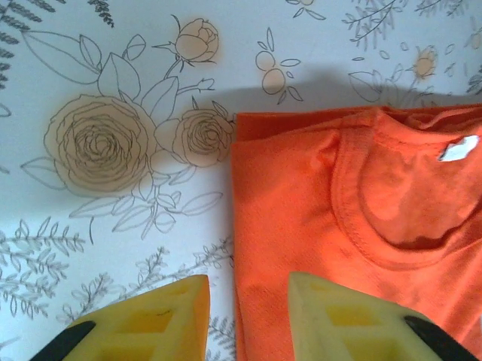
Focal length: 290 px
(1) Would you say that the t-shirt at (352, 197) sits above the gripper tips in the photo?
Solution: Yes.
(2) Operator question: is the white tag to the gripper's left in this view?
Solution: No.
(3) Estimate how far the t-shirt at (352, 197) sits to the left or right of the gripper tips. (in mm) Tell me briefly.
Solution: Best guess: 51mm to the right.
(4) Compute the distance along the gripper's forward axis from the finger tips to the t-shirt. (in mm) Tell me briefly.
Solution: The t-shirt is 57mm ahead.
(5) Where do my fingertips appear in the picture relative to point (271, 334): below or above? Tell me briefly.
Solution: In the picture, the fingertips are above point (271, 334).
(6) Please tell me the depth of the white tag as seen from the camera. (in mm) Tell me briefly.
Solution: Maybe 168mm.
